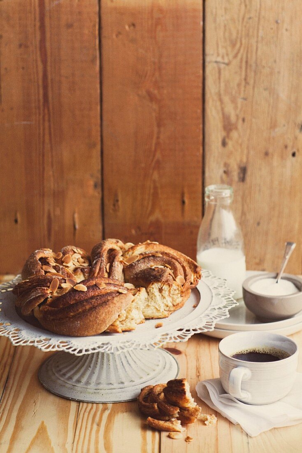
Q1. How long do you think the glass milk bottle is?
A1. About 0.176 meters.

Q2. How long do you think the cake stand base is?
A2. About 0.173 meters.

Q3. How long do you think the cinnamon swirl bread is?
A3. About 0.222 meters.

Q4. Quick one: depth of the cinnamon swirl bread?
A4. The depth is 0.941 meters.

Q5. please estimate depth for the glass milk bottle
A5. The glass milk bottle sits about 1.235 meters away.

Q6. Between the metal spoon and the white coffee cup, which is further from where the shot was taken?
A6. Probably the metal spoon.

